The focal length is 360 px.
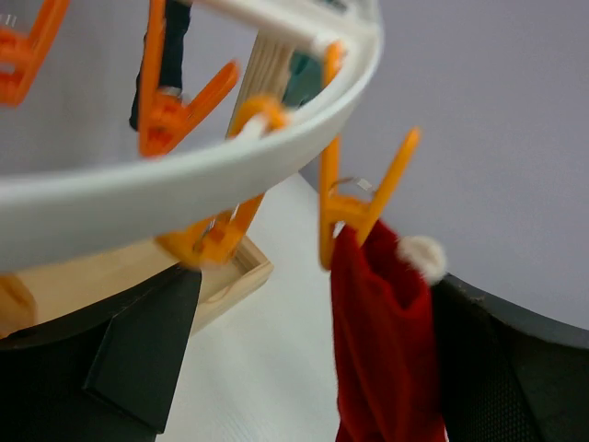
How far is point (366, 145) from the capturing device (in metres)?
0.713

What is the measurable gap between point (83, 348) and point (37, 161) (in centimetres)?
59.3

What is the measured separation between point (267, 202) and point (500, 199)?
1.329ft

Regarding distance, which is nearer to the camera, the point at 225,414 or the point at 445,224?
the point at 225,414

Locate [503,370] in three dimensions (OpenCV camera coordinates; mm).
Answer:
(45, 33, 79)

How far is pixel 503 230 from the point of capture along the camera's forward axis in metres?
0.582

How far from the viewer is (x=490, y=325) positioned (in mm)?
84

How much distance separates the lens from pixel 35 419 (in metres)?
0.065

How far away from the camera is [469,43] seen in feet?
1.763

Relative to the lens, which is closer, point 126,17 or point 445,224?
point 126,17

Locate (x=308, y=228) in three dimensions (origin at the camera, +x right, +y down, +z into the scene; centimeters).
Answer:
(1.8, 1.4, 69.9)

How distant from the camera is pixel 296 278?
0.611m

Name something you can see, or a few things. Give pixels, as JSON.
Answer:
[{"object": "red sock", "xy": [382, 342]}, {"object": "orange clip", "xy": [354, 207]}]

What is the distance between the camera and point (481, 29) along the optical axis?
521mm

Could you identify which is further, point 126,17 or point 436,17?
point 436,17

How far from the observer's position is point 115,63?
500 millimetres

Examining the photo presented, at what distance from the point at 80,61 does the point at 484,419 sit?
567 millimetres

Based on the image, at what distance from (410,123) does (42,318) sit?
0.620m
